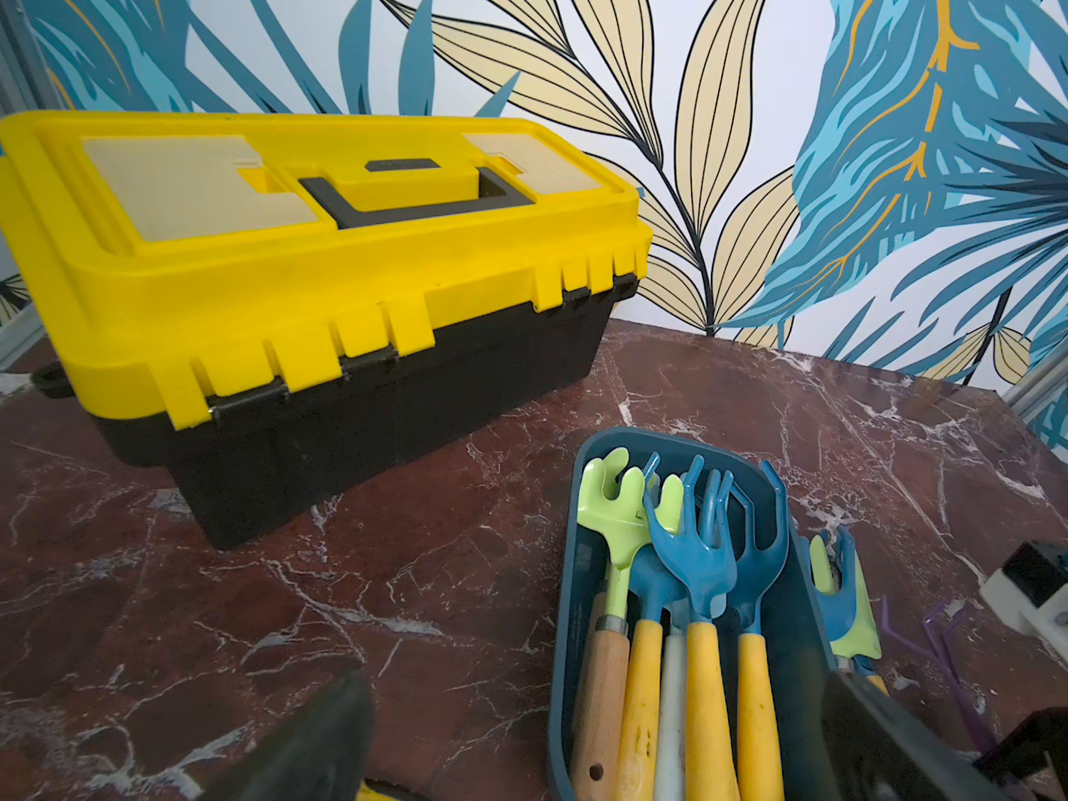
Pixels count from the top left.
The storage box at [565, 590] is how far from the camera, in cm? 26 cm.
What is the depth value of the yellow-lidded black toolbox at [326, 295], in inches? 9 in.
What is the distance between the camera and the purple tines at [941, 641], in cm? 40 cm.
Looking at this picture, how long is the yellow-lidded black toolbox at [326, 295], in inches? 13 in.
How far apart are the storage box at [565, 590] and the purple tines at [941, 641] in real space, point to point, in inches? 13 in.
